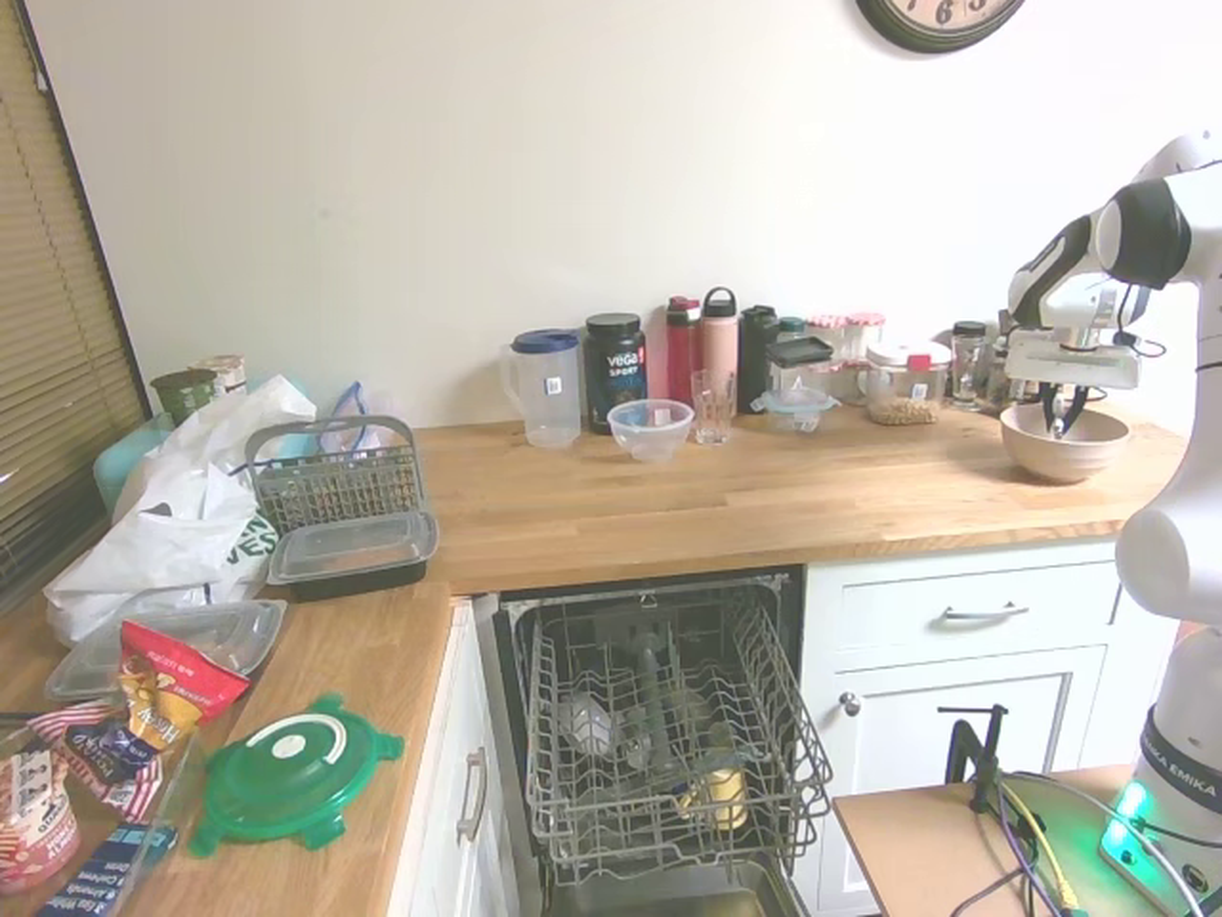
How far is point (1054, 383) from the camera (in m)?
1.266
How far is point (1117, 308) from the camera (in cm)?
106.8
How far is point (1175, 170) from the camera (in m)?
0.779
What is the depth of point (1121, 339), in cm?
117.3
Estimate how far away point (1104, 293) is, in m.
1.067
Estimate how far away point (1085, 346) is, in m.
1.192
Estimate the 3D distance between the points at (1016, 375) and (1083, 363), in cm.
9.7
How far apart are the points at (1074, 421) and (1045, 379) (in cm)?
9.3
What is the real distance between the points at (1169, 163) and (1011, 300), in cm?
35.1
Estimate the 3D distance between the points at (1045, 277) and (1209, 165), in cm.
26.9
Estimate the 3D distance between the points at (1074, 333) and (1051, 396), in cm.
13.0
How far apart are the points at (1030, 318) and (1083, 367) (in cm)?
20.2
